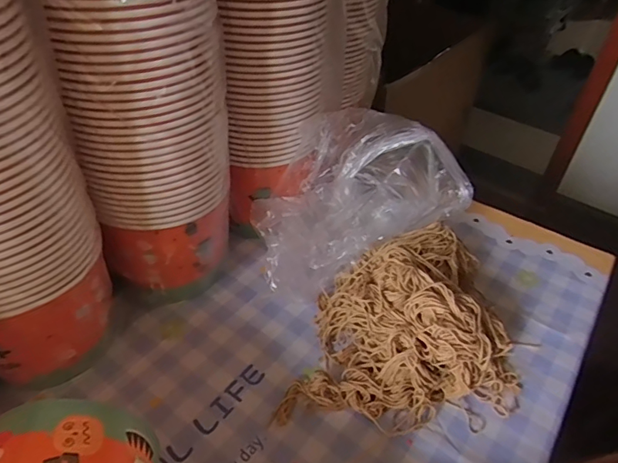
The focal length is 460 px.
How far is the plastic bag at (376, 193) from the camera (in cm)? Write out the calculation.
Edges: (265, 275), (456, 160)
Physical size ≈ 28.4 cm
Apparent size = √((456 - 265)² + (275 - 160)²) = 223 px
Distance = focal length × physical size / apparent size = 460 × 28.4 / 223 = 58.6 cm
